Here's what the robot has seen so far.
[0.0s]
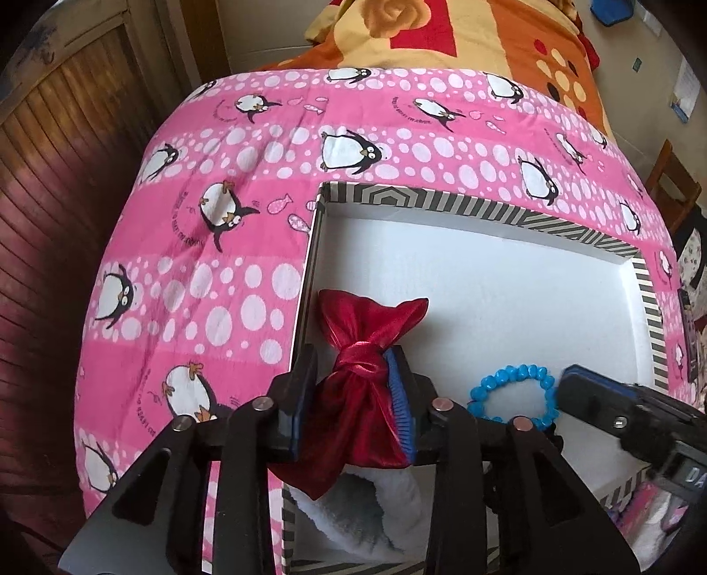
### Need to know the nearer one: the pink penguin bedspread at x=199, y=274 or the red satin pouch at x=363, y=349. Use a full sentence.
Of the red satin pouch at x=363, y=349 and the pink penguin bedspread at x=199, y=274, the one nearer the lens is the red satin pouch.

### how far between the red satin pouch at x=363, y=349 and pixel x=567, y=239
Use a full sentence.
The segment joining the red satin pouch at x=363, y=349 and pixel x=567, y=239 has a length of 204 millimeters.

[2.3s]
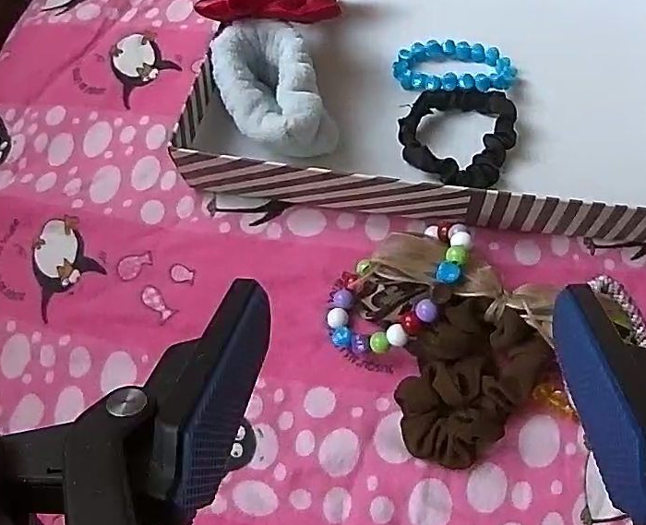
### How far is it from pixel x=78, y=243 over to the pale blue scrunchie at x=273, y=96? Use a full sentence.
The actual distance between pixel x=78, y=243 and the pale blue scrunchie at x=273, y=96 is close to 133 millimeters.

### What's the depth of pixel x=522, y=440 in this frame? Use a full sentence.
The range from the camera to pixel x=522, y=440 is 231 millimeters.

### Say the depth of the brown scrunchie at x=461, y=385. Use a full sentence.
Measured from the camera, the brown scrunchie at x=461, y=385 is 229 millimeters away.

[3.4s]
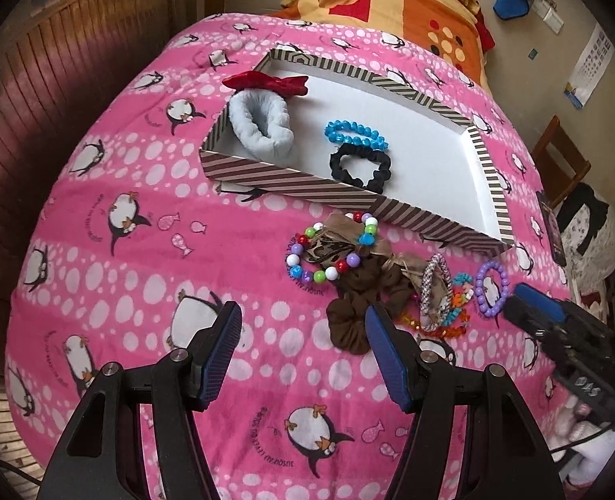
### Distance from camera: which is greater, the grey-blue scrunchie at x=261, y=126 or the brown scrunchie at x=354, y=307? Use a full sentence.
Out of the grey-blue scrunchie at x=261, y=126 and the brown scrunchie at x=354, y=307, the one further from the camera is the grey-blue scrunchie.

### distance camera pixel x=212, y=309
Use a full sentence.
The range from the camera to pixel x=212, y=309 is 165 millimeters.

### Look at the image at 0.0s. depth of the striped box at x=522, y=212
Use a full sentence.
The depth of the striped box at x=522, y=212 is 162 millimeters.

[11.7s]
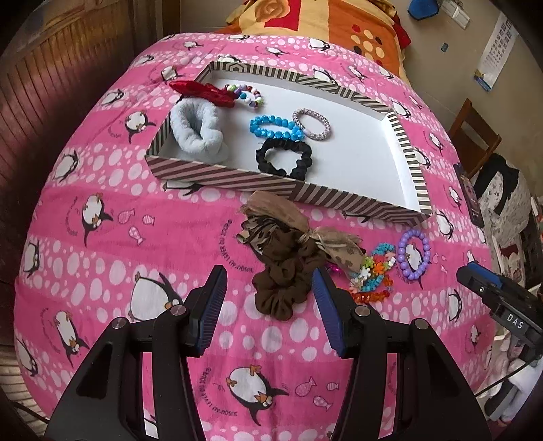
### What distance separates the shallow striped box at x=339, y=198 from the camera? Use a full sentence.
The z-distance from the camera to the shallow striped box at x=339, y=198 is 197 millimeters.

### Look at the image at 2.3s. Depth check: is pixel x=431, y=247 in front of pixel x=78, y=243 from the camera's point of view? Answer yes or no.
yes

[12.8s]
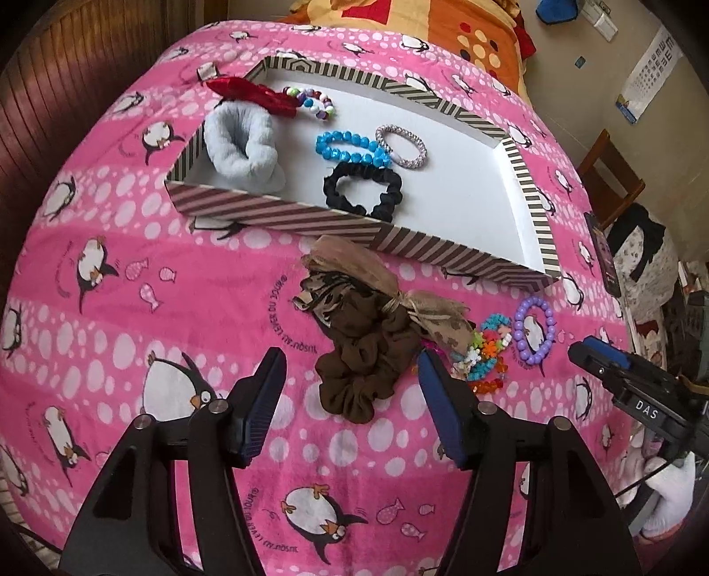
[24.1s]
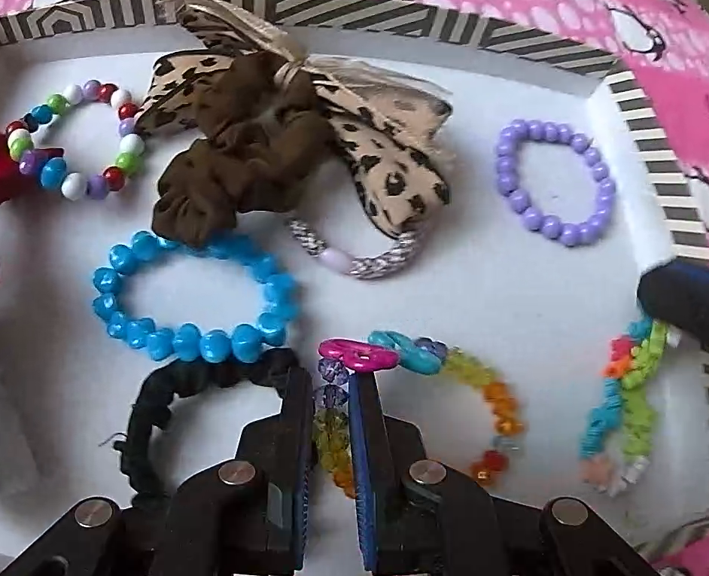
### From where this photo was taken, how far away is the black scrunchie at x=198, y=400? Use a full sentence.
The distance from the camera to the black scrunchie at x=198, y=400 comes out to 139 millimeters.

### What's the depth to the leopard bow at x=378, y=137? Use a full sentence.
From the look of it, the leopard bow at x=378, y=137 is 162 millimeters from the camera.

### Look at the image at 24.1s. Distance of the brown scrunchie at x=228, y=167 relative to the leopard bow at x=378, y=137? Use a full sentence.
Measured point to point, the leopard bow at x=378, y=137 and the brown scrunchie at x=228, y=167 are 57 millimeters apart.

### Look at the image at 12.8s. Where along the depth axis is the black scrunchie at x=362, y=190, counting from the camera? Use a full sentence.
Measured from the camera, the black scrunchie at x=362, y=190 is 216 millimeters away.

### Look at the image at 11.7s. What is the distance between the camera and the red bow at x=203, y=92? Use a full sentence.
From where the picture was taken, the red bow at x=203, y=92 is about 189 millimeters away.

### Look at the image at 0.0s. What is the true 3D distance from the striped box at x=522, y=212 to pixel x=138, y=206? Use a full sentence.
Measured in 3D, the distance from the striped box at x=522, y=212 to pixel x=138, y=206 is 313 millimeters.

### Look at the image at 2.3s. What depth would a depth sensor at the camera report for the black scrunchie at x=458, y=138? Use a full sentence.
The range from the camera to the black scrunchie at x=458, y=138 is 296 millimeters.

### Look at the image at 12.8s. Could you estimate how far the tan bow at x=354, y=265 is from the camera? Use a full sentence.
From the look of it, the tan bow at x=354, y=265 is 152 millimeters from the camera.

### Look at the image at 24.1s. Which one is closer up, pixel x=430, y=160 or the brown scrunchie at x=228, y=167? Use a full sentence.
Comparing pixel x=430, y=160 and the brown scrunchie at x=228, y=167, the smaller distance from the camera belongs to the brown scrunchie at x=228, y=167.

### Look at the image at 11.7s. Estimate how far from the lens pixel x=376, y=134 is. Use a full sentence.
In camera coordinates, pixel x=376, y=134 has a depth of 303 millimeters.

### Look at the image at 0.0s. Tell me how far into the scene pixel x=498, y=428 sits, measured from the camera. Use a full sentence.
In camera coordinates, pixel x=498, y=428 has a depth of 68 millimeters.

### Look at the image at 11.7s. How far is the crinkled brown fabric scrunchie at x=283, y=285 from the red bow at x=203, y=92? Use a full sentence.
From the crinkled brown fabric scrunchie at x=283, y=285 to the red bow at x=203, y=92 it is 211 millimeters.

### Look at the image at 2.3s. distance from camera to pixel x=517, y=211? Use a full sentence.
From where the picture was taken, pixel x=517, y=211 is about 250 millimeters away.

